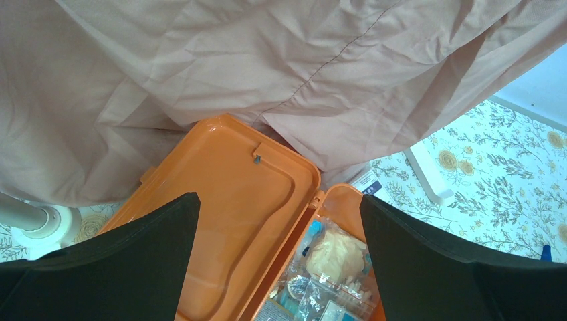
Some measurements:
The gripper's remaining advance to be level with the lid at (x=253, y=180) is 0.113 m.
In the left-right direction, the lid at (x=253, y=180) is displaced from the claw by 0.034 m to the left.
